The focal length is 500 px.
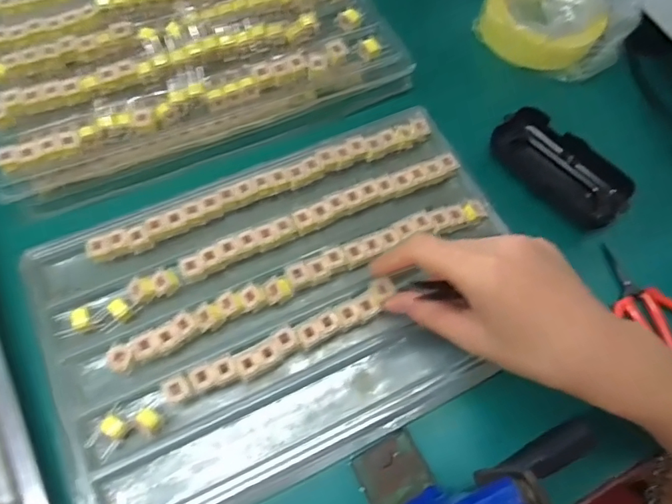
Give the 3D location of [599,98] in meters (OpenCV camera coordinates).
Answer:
(0.246, -0.143, 0.467)

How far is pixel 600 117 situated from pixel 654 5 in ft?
0.325

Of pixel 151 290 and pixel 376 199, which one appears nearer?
pixel 151 290

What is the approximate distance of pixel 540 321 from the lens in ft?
0.888

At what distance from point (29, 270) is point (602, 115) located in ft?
1.638

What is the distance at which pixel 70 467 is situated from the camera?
28.9 centimetres

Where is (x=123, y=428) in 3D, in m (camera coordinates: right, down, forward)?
(-0.127, 0.105, 0.294)

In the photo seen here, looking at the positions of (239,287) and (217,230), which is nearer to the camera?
(239,287)

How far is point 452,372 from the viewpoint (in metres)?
0.336

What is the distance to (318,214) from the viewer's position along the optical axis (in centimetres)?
35.5

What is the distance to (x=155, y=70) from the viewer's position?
370 millimetres

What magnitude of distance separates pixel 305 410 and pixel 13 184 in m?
0.250

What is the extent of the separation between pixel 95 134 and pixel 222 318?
16.1cm

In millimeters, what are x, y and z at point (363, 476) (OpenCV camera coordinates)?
(17, 139, 308)

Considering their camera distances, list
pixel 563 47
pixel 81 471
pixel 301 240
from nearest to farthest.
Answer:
pixel 81 471
pixel 301 240
pixel 563 47

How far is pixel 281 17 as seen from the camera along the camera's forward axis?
424 millimetres

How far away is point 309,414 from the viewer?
316 millimetres

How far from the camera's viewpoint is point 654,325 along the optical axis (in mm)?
356

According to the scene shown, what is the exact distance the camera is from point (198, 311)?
320mm

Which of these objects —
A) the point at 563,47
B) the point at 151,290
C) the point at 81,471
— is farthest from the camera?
the point at 563,47

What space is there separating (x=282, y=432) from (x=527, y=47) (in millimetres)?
376

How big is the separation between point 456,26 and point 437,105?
0.307ft

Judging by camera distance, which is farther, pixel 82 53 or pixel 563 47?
pixel 563 47
